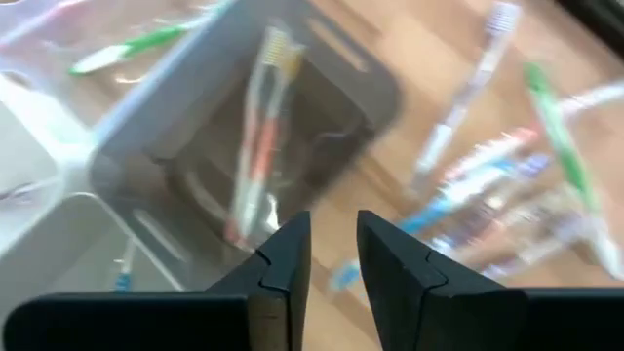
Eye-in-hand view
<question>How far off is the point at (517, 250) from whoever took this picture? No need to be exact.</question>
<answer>Roughly 0.28m</answer>
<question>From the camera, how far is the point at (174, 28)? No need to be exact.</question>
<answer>Roughly 0.30m</answer>
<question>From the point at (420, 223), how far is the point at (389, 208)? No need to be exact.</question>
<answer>Roughly 0.03m</answer>
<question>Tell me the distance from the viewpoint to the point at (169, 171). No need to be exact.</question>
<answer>Roughly 0.30m</answer>
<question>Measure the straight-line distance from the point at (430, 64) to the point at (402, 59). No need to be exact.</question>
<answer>Roughly 0.03m</answer>
